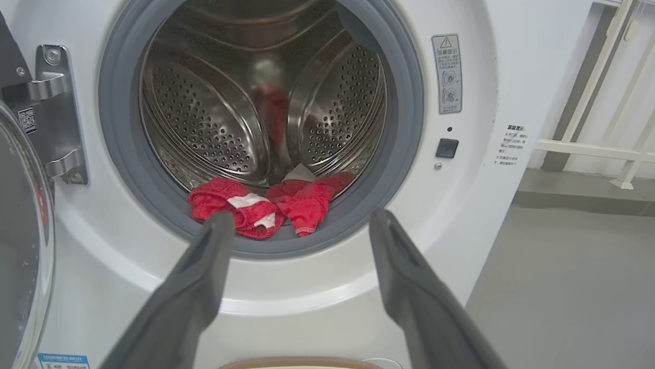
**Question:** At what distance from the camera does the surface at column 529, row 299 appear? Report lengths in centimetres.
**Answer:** 86.2 cm.

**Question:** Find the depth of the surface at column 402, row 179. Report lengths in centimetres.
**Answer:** 39.5 cm.

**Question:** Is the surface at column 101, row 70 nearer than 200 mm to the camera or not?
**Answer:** No.

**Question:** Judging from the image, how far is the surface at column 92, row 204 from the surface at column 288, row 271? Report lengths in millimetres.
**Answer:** 236 mm.

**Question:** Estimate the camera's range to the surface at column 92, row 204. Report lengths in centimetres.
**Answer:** 35.4 cm.

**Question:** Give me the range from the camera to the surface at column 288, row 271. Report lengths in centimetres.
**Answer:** 43.8 cm.

